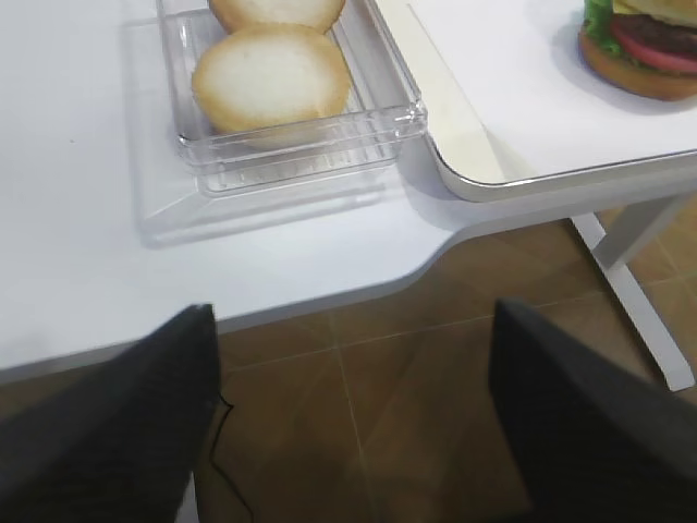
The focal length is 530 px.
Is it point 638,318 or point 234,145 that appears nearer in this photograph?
point 234,145

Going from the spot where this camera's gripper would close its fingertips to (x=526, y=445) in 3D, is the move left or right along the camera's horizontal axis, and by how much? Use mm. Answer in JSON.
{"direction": "right", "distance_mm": 33}

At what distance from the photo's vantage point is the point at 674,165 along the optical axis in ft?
1.05

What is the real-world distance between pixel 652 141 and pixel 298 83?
0.23 m

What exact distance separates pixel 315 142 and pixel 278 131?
2.1cm

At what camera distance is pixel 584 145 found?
1.148 feet

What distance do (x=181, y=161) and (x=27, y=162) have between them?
0.299 ft

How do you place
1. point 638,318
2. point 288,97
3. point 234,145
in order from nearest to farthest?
point 234,145 < point 288,97 < point 638,318

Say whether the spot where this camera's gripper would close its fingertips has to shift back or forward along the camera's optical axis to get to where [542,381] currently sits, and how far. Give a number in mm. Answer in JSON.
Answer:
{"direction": "back", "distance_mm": 27}

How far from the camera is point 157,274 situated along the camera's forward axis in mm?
289

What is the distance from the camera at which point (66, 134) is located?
0.34 m

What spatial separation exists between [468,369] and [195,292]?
86.2 cm

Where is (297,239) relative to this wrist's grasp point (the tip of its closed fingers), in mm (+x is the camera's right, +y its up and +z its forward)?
(-31, 27, 183)

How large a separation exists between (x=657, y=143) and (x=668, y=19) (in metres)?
0.08

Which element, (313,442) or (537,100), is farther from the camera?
(313,442)

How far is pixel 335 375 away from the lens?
3.401 ft

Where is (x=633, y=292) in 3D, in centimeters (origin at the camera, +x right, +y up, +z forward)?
(60.1, -11.8, 114.0)

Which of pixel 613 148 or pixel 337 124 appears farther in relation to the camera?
pixel 613 148

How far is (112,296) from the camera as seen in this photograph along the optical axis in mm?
281

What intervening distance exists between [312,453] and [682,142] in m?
0.81

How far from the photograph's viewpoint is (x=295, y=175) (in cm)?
32.1

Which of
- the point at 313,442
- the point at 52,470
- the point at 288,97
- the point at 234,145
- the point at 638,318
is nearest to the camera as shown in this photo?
the point at 52,470

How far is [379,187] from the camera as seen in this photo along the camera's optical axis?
1.069 feet

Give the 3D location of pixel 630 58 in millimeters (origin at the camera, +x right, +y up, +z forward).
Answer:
(189, 121, 364)

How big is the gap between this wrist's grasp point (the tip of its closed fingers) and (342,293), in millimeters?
168

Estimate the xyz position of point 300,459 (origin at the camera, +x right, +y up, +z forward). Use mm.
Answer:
(-89, -395, 953)

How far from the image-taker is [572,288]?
116.0cm
